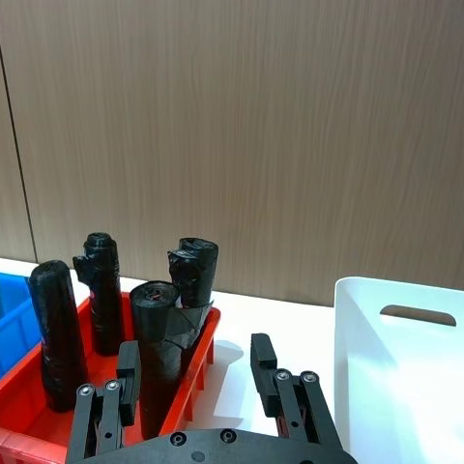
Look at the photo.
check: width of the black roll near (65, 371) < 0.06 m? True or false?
true
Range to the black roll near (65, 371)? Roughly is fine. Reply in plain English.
The black roll near (65, 371) sits 15 in from the camera.
